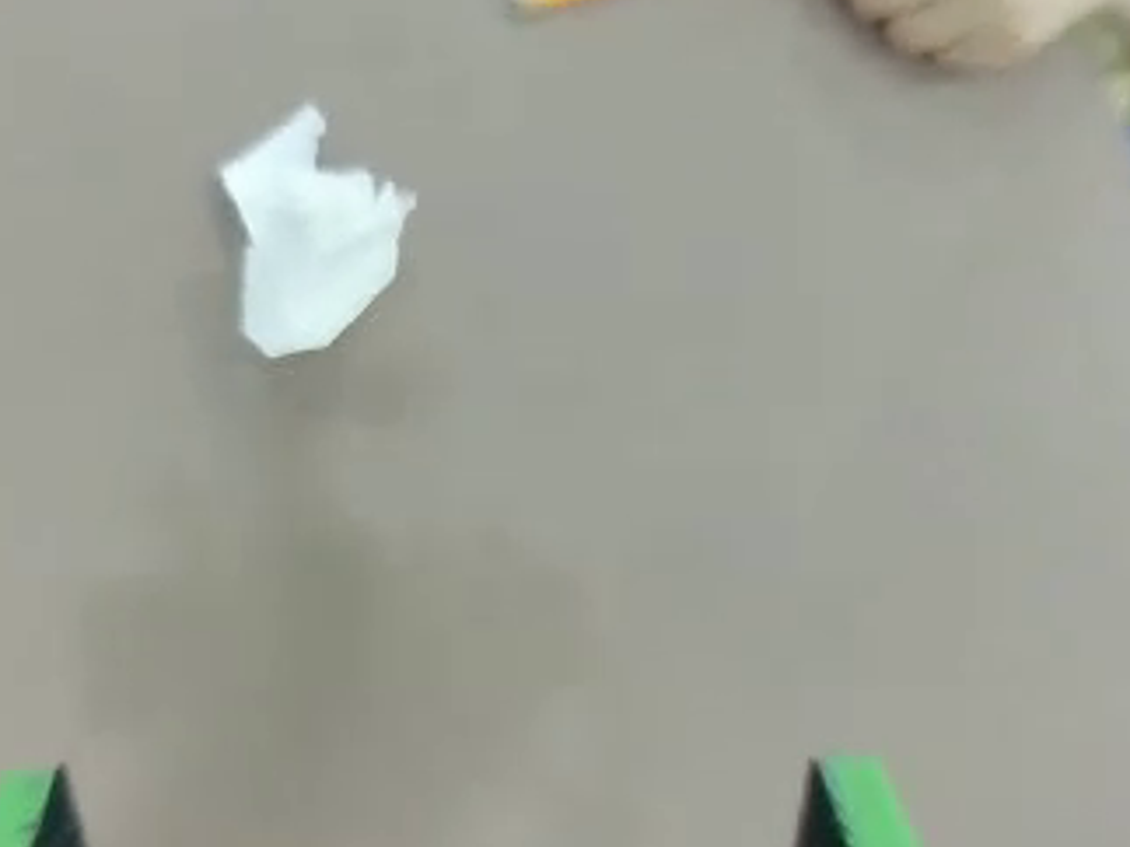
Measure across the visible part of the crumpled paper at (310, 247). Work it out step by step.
Real size ≈ 7.2 cm
Edge pixels: (225, 162), (369, 306)
Size in pixels = sqrt((369 - 225)^2 + (306 - 162)^2) = 204 px
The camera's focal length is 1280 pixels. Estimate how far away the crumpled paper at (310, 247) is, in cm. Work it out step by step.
Depth = focal length * real size / size in pixels = 1280 * 7.2 / 204 = 45.2 cm
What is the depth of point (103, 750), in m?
0.417
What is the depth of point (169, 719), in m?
0.422
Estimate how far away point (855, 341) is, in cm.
46.8
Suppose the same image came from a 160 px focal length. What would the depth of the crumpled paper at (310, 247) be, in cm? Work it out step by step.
Depth = focal length * real size / size in pixels = 160 * 7.2 / 204 = 5.6 cm
